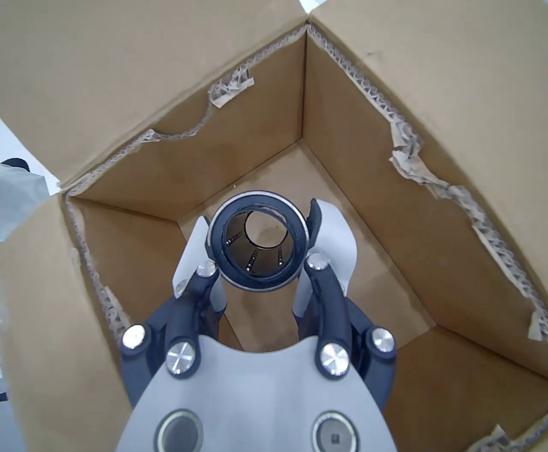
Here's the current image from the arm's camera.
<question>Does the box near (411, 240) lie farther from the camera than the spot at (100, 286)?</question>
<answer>Yes.</answer>
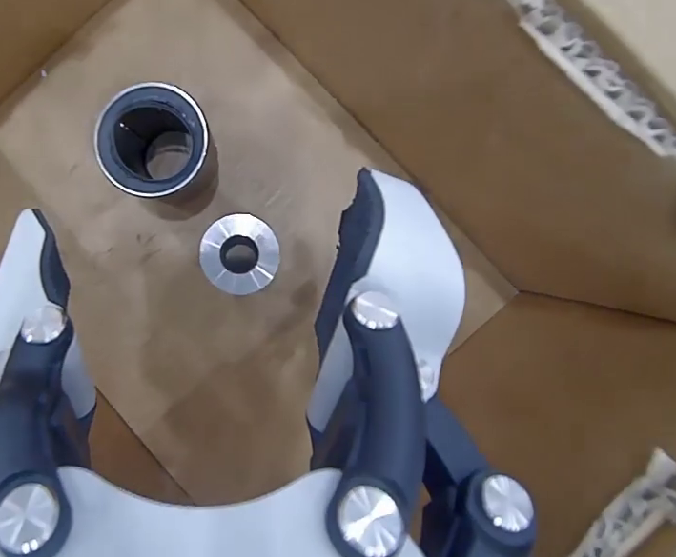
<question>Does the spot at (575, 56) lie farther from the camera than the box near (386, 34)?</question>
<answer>No.</answer>
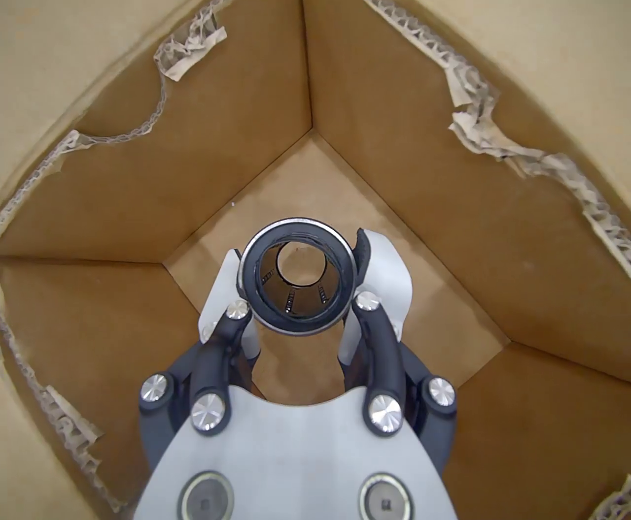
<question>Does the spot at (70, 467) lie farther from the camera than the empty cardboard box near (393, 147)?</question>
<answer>No.</answer>
